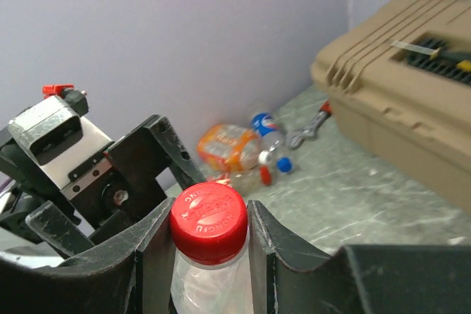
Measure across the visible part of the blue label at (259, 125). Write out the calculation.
Physical size ≈ 5.4 cm
Edges: (252, 129), (273, 119)
Size in pixels = √((273 - 252)² + (129 - 119)²) = 23 px
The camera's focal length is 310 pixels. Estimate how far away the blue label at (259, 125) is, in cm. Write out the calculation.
Distance = focal length × physical size / size in pixels = 310 × 5.4 / 23 = 72.8 cm
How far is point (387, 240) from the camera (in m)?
0.505
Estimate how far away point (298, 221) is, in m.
0.594
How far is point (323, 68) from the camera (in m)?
0.537
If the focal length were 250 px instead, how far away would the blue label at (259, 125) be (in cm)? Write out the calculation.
Distance = focal length × physical size / size in pixels = 250 × 5.4 / 23 = 58.7 cm
